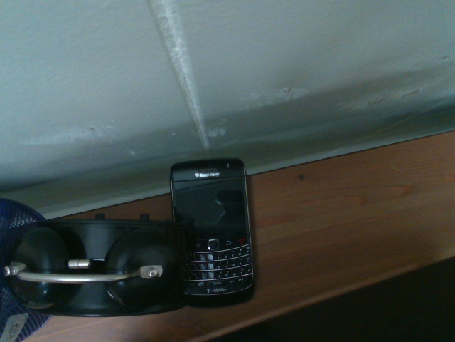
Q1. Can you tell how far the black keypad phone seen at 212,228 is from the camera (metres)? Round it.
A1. 0.33 metres.

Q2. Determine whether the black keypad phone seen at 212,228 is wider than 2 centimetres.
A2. Yes.

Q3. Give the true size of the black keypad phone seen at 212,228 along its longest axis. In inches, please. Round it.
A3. 4 inches.

